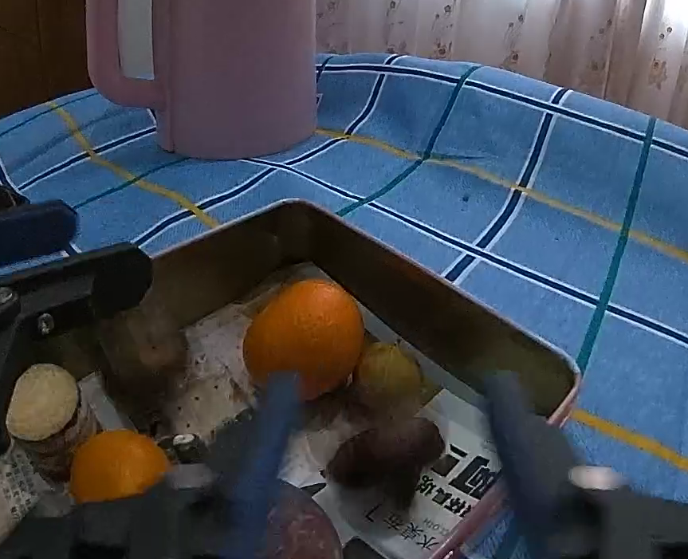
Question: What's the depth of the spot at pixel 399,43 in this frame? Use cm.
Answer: roughly 96.5 centimeters

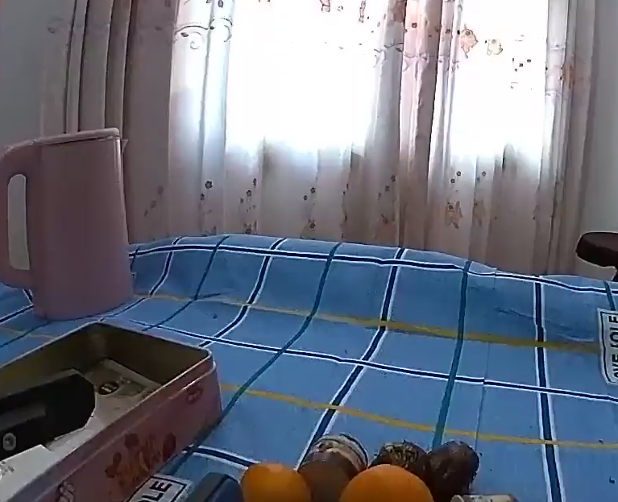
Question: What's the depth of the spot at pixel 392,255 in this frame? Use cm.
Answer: roughly 54.1 centimeters

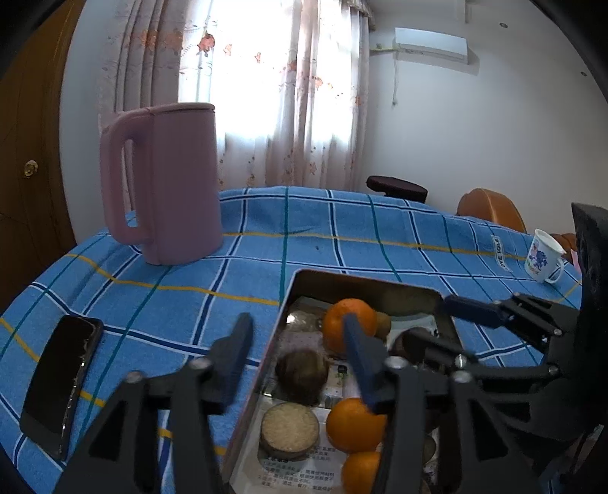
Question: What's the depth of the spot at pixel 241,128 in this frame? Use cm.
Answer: roughly 102.6 centimeters

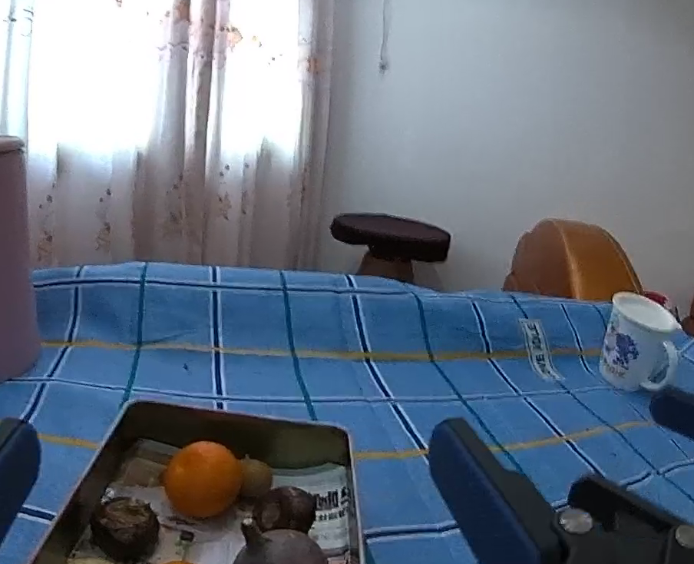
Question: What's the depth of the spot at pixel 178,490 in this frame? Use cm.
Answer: roughly 23.3 centimeters

